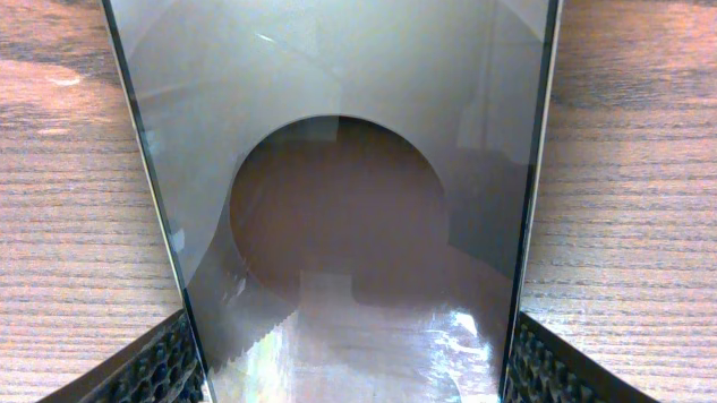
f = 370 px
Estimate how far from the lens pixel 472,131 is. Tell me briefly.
7.5 cm, roughly.

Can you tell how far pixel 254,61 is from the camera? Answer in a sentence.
Pixel 254,61 sits about 7.2 cm away.

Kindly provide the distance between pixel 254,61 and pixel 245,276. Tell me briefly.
Estimated: 4.9 cm.

